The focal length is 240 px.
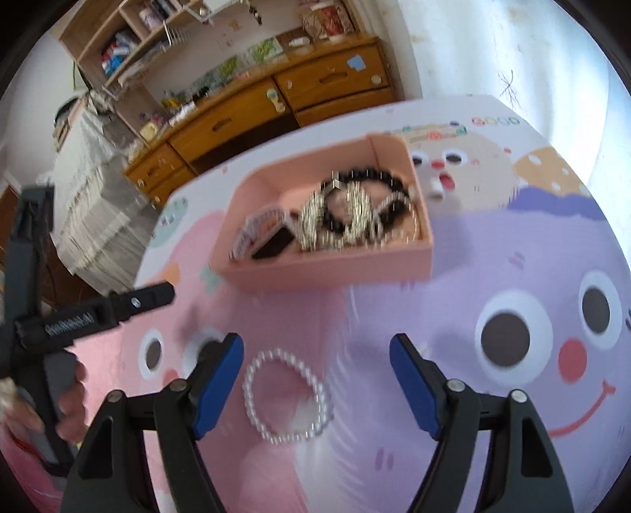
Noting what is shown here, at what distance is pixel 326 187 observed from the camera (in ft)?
0.746

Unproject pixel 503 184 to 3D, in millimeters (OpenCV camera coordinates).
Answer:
(182, -84, 171)

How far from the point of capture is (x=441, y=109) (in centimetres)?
25.7

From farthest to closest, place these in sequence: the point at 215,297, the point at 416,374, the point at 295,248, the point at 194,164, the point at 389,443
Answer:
the point at 194,164
the point at 215,297
the point at 295,248
the point at 389,443
the point at 416,374

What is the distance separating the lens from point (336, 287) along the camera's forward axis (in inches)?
7.51

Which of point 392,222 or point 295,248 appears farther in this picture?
point 295,248

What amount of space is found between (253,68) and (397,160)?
953 mm

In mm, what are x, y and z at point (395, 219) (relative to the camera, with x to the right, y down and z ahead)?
(65, -43, 188)

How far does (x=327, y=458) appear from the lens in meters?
0.129

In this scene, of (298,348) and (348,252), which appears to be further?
(298,348)

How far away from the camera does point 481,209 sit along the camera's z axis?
0.561 feet

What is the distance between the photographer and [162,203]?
100.6cm

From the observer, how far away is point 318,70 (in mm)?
542

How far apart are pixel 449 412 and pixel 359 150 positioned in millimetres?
222

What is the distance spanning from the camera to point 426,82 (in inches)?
12.60

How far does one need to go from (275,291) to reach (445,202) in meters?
0.173

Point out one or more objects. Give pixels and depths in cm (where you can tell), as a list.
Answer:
- table mat [492,245]: 15.4 cm
- pearl bracelet [285,397]

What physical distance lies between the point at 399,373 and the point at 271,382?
10.9 centimetres
